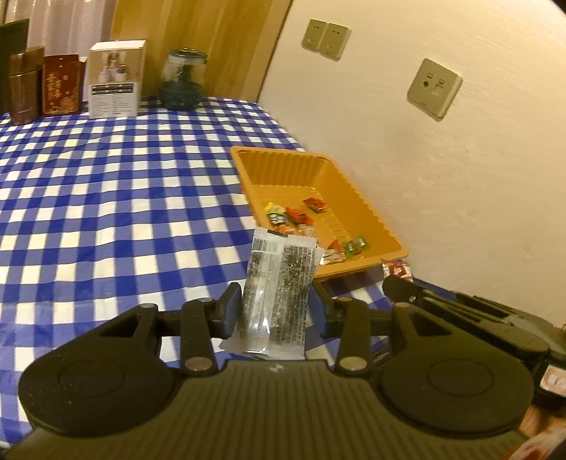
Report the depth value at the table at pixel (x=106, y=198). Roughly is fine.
35 centimetres.

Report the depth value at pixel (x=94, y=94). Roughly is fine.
47 centimetres.

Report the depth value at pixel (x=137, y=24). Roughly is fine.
48 centimetres.

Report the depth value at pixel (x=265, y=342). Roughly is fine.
14 centimetres.

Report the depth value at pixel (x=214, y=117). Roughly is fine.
66 centimetres.

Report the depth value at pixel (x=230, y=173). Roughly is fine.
49 centimetres.

